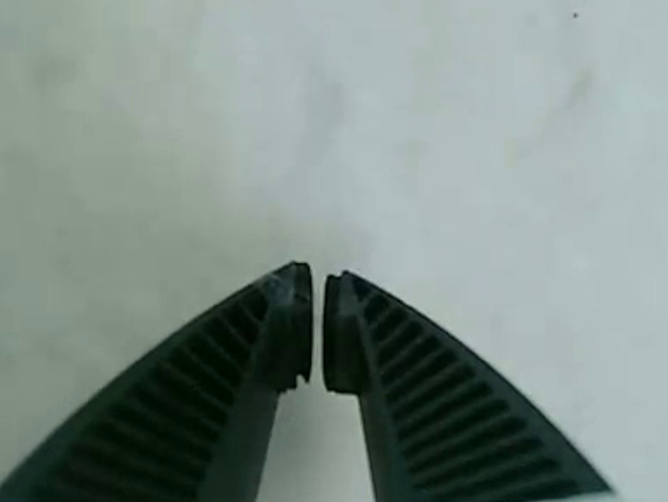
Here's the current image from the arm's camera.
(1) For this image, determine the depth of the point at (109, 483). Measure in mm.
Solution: 88 millimetres
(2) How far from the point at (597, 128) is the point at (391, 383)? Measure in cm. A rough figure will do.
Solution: 6 centimetres
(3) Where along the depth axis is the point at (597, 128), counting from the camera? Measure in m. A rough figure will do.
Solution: 0.14 metres
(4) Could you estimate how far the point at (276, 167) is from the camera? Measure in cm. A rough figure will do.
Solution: 14 centimetres
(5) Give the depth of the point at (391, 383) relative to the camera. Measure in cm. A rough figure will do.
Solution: 11 centimetres
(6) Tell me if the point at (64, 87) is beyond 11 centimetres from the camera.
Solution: yep
